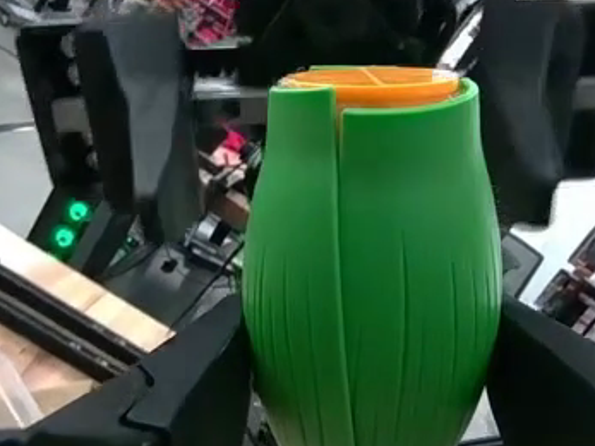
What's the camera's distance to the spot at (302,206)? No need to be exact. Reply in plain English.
8 centimetres or so.
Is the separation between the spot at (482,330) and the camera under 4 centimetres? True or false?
False
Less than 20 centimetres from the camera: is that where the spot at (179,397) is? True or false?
True
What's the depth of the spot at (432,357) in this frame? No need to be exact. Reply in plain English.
8 centimetres or so.
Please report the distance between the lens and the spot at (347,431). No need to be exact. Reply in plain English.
I'd estimate 9 centimetres.
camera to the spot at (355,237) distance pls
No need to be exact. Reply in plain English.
8 centimetres from the camera.
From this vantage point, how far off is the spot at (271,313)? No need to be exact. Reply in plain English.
It's roughly 9 centimetres from the lens.
